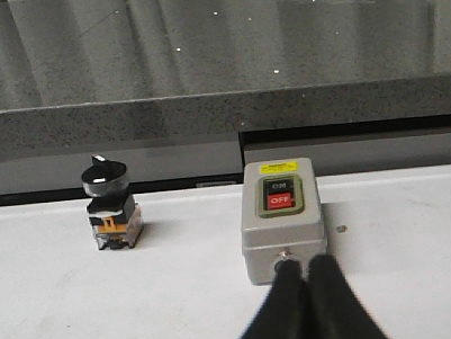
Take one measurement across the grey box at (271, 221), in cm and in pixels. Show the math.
Real size: about 5.7 cm
Opposite edges: (242, 225), (322, 216)
Apparent size = sqrt((322 - 242)^2 + (225 - 216)^2) = 81 px
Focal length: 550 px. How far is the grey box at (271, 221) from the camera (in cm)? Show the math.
Depth = focal length * real size / apparent size = 550 * 5.7 / 81 = 38.7 cm
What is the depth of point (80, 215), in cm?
50.6
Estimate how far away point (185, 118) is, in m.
0.503
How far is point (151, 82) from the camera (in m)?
0.539
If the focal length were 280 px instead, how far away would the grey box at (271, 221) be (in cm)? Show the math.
Depth = focal length * real size / apparent size = 280 * 5.7 / 81 = 19.7 cm
